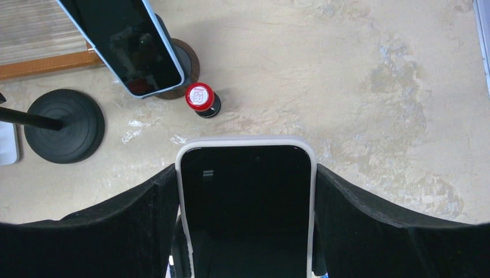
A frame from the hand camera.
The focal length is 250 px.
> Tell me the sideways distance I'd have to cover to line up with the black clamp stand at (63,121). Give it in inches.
left by 10.6
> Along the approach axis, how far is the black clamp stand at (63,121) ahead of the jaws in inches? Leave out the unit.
6.6
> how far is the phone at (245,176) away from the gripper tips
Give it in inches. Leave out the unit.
0.8
